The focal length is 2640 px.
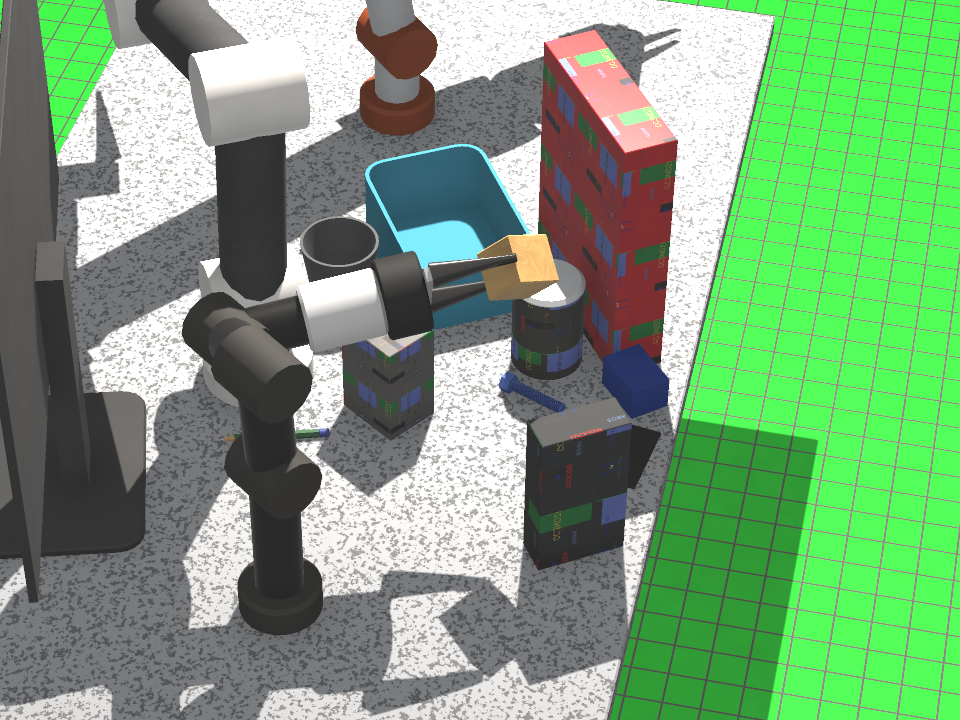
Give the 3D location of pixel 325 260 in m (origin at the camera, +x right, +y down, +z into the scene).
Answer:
(-0.164, -0.106, 2.812)

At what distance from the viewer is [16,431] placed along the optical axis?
2.200m

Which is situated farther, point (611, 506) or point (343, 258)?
point (343, 258)

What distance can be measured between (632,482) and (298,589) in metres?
0.370

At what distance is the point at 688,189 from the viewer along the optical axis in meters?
2.962

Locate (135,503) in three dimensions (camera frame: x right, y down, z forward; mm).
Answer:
(-336, 140, 2581)

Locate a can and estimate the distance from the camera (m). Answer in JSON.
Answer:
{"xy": [550, 327], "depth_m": 2.674}

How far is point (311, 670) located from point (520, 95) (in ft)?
2.958

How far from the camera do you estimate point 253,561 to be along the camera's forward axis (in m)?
2.494

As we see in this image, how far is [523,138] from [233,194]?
1.967ft

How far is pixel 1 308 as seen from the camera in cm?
213.4

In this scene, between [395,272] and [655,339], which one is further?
[655,339]

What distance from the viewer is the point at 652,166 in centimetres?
256.1

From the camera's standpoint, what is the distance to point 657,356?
2743 millimetres

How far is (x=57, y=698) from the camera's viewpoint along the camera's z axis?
241.3cm

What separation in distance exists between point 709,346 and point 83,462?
1.404 m

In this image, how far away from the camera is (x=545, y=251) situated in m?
2.454

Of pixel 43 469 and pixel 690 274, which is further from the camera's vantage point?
pixel 690 274
